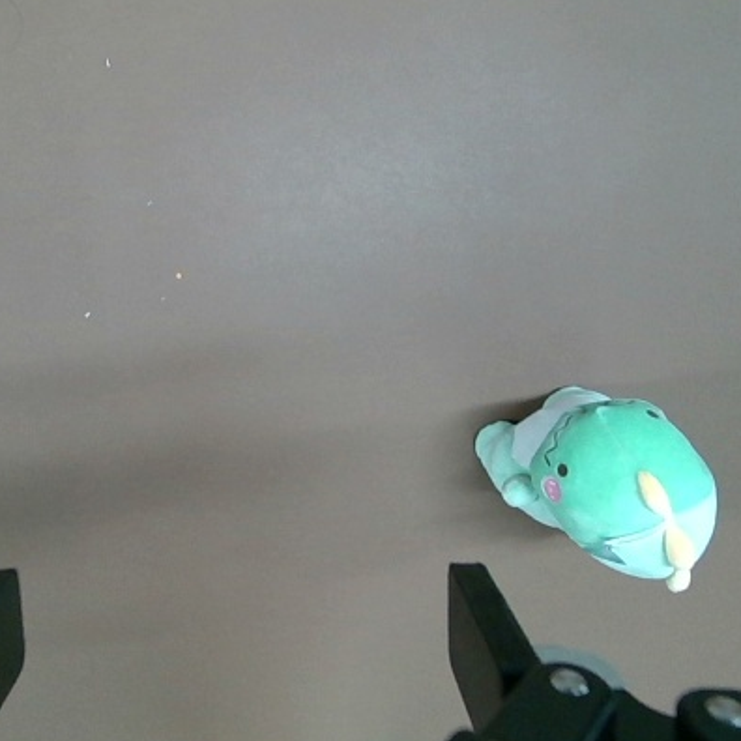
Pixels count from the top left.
1. Side of the green plush toy at pixel (597,466) with respect to the end effector: left or right?
right
2. Along the gripper's forward direction, how far do the fingertips have left to the green plush toy at pixel (597,466)?
around 263 millimeters
